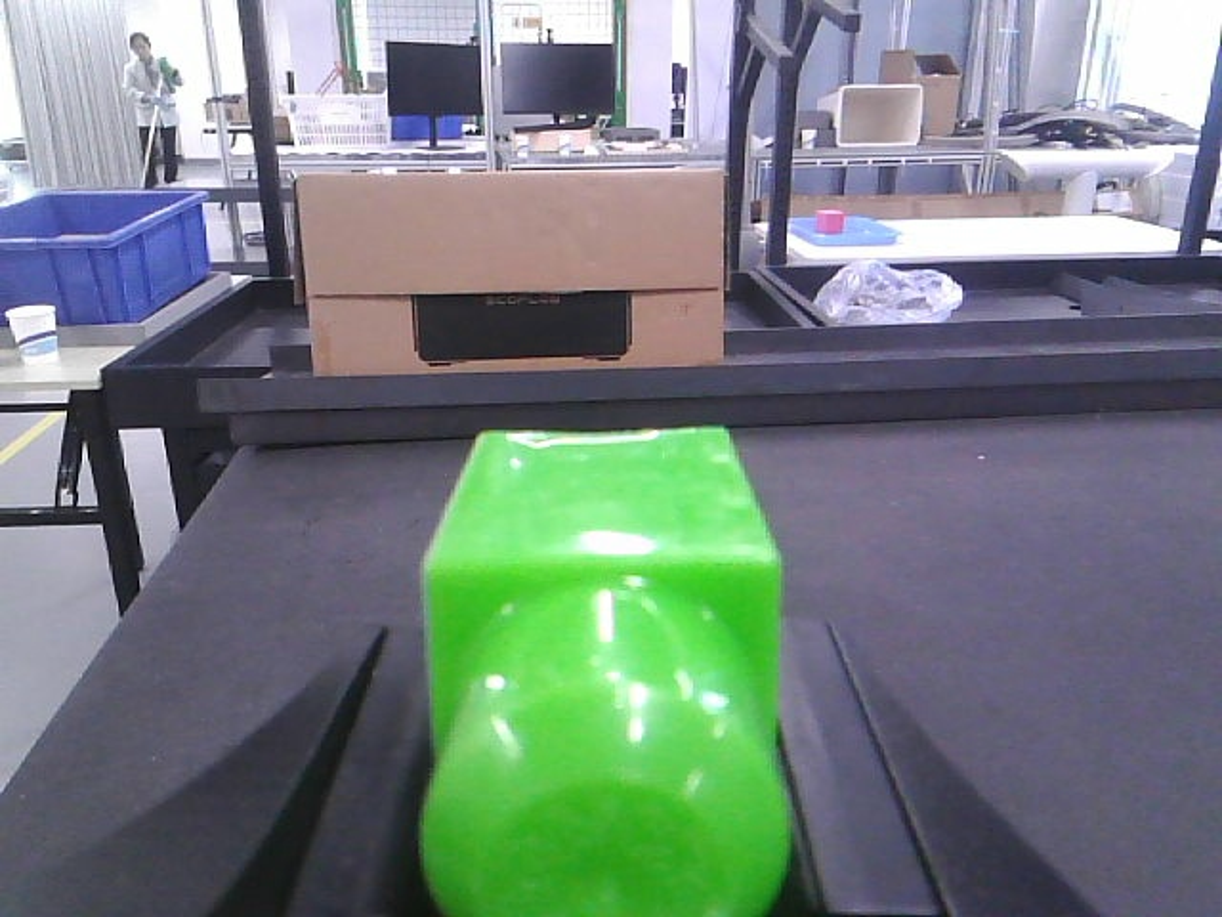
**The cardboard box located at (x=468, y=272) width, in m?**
0.204 meters

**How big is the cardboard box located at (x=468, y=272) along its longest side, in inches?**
17.0 inches

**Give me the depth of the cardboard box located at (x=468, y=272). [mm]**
980 millimeters

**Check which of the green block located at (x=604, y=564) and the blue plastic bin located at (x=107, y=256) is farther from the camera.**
the blue plastic bin

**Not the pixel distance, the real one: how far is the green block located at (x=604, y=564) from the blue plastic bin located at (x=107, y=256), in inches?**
61.1 inches

